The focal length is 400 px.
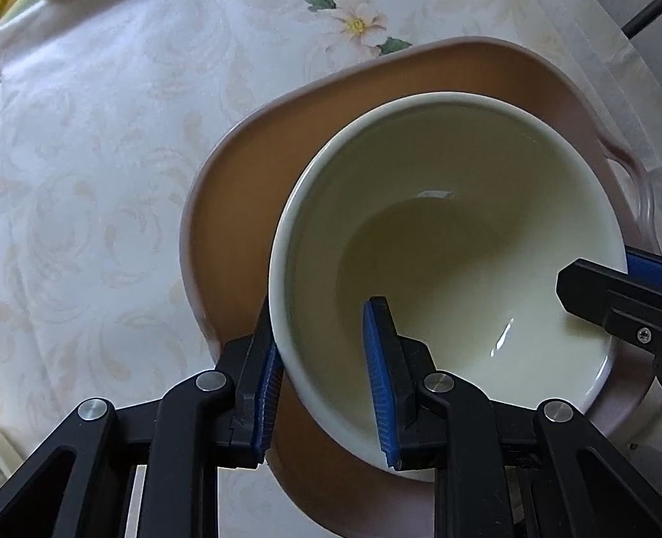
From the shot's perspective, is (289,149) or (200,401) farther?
(289,149)

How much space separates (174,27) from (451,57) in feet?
0.47

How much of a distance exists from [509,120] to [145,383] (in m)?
0.17

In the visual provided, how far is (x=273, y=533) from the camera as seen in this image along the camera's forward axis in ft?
0.48

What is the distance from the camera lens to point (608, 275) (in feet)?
0.30

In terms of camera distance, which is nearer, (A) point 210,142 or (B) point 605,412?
(B) point 605,412

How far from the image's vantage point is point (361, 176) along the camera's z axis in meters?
0.11

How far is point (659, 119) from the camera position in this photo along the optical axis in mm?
120

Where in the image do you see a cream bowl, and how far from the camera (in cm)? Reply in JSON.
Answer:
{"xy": [457, 225], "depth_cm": 13.6}

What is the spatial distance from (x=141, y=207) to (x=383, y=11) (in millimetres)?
151

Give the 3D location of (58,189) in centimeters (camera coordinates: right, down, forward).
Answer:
(-13.0, -3.3, 15.4)

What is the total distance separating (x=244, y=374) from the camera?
0.08m

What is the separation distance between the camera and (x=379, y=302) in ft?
0.36

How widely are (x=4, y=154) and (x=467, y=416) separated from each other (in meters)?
0.23

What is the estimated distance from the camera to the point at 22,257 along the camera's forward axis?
0.15m

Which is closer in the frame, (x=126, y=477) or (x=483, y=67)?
(x=126, y=477)

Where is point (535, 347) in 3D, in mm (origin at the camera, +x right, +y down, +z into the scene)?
(70, 29, 122)

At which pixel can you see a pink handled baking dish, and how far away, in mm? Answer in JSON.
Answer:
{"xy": [457, 76], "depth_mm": 110}

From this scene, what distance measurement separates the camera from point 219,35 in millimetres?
163
